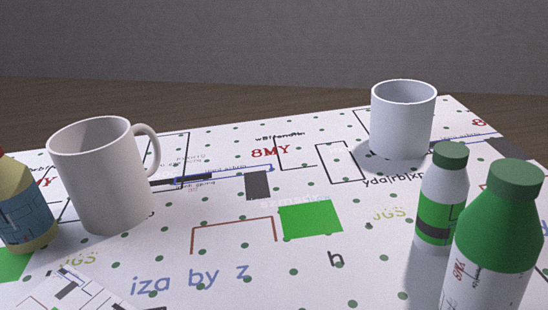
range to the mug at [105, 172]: 42.0 centimeters.
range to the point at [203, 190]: 52.1 centimeters.
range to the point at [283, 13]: 276.4 centimeters.
